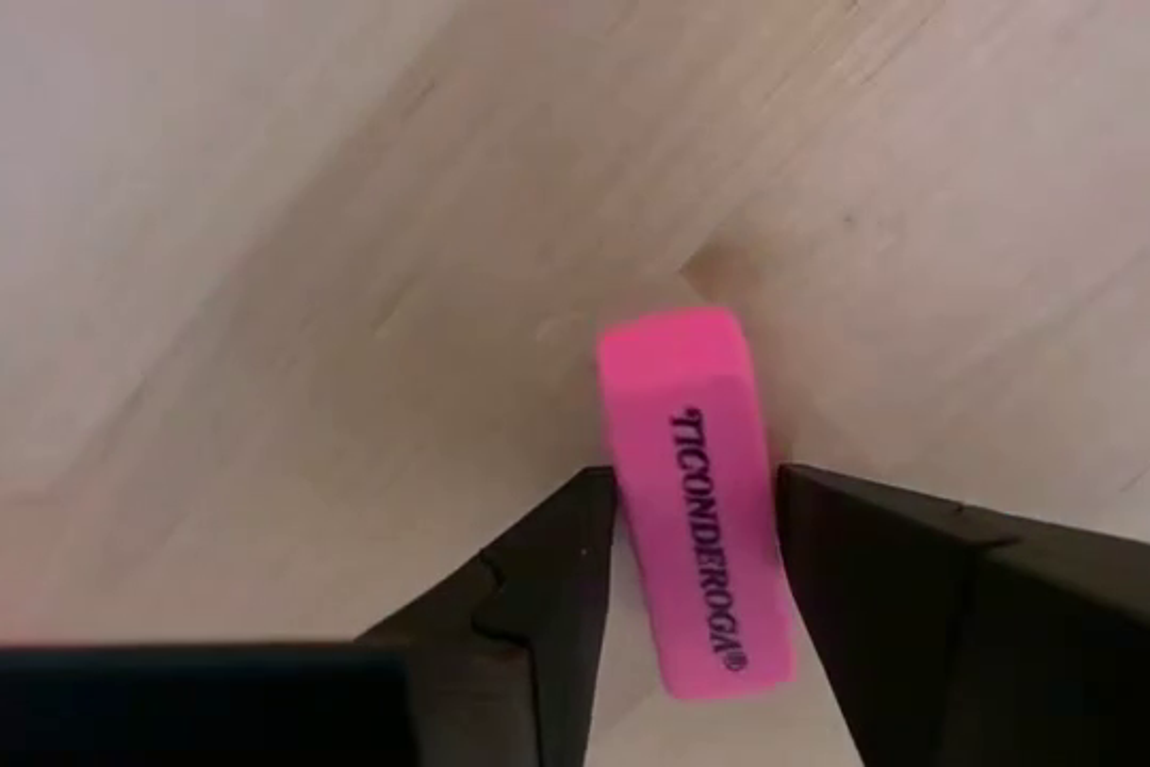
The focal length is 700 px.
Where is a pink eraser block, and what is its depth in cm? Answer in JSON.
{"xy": [678, 393], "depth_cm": 9.4}
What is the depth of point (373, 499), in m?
0.106
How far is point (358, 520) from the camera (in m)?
0.106
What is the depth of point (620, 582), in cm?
11.0
